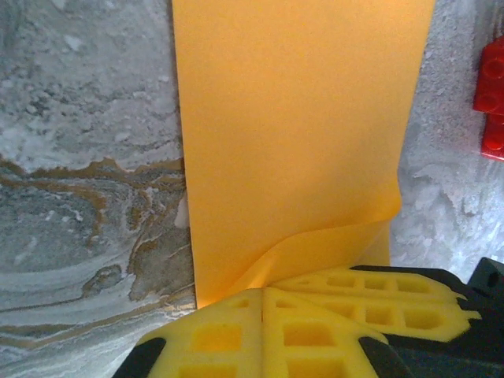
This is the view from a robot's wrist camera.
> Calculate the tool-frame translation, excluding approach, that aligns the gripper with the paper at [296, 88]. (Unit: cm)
To line the gripper up with the paper at [296, 88] in its own frame, it should move 1.0 centimeters to the right and 6.0 centimeters up.
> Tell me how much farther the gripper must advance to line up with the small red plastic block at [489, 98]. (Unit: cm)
Around 8.6 centimeters forward.
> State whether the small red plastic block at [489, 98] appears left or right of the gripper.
Right, I think.
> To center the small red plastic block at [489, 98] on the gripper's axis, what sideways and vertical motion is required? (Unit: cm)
To center the small red plastic block at [489, 98] on the tool axis, the gripper moves 11.1 centimeters to the right and 4.8 centimeters up.
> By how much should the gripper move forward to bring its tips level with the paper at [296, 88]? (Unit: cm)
About 2.4 centimeters, forward only.
